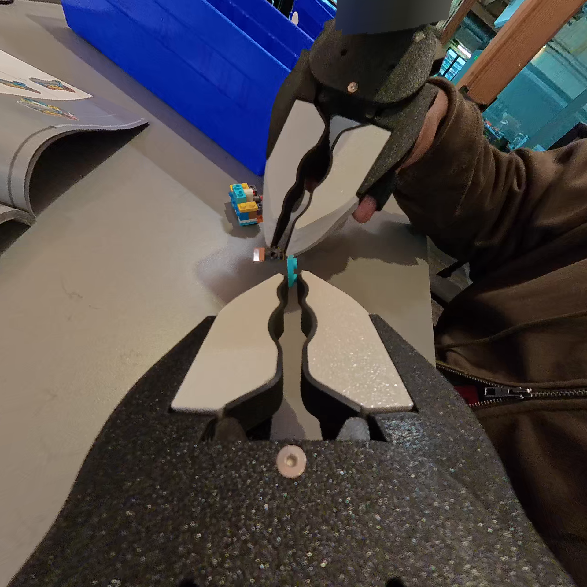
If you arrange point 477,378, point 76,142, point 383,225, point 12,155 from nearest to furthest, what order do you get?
point 12,155
point 76,142
point 477,378
point 383,225

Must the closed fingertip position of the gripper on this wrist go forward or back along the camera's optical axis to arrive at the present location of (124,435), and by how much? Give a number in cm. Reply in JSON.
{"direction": "back", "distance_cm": 8.6}

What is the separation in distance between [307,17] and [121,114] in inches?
30.82

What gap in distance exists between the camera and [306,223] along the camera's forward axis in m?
0.150

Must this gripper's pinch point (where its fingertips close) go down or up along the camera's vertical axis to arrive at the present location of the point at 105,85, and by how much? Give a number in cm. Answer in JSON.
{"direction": "up", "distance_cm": 20.2}

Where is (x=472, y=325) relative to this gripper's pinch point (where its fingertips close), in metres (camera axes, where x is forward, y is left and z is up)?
(0.156, -0.219, -0.048)

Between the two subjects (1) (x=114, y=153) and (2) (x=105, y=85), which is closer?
(1) (x=114, y=153)

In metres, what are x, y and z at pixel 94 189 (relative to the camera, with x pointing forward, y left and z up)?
(0.181, 0.146, 0.077)

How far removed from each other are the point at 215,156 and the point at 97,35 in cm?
17.4

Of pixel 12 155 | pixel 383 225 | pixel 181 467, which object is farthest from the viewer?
pixel 383 225

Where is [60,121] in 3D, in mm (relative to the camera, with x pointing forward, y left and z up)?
(157, 149, 110)

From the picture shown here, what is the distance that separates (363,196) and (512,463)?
0.769 feet

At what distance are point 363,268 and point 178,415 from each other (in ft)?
0.834

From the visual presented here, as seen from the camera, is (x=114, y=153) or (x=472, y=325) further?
(x=472, y=325)

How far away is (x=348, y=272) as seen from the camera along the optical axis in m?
0.267

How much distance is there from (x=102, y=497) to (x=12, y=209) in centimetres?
16.5

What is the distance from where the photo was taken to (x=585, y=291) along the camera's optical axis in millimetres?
216

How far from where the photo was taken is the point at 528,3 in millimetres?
1084

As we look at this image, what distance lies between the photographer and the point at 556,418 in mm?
185

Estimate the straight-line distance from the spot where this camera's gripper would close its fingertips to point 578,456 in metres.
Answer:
0.228

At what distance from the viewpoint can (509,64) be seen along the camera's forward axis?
117.8cm

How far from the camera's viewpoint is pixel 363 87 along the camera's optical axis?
142 mm

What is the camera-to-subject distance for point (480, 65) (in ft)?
4.008

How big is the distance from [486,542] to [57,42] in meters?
0.454

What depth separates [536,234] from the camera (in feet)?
0.963

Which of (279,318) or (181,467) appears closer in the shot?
(181,467)

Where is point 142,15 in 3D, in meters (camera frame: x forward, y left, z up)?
(0.229, 0.140, 0.259)
